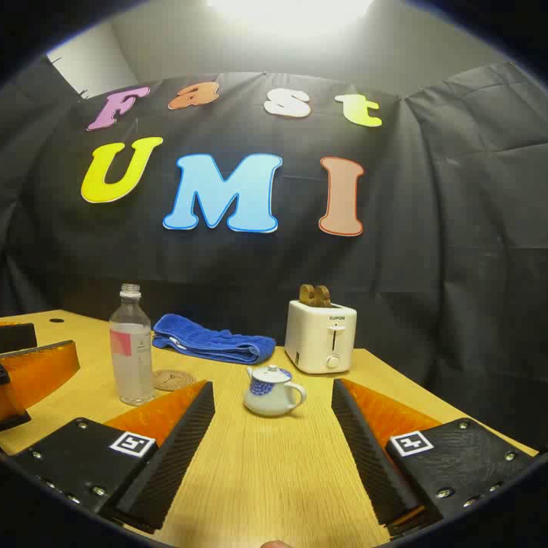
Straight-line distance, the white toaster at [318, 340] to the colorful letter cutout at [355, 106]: 1060 millimeters.
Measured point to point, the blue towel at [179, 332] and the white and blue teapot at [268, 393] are 399 millimeters apart.
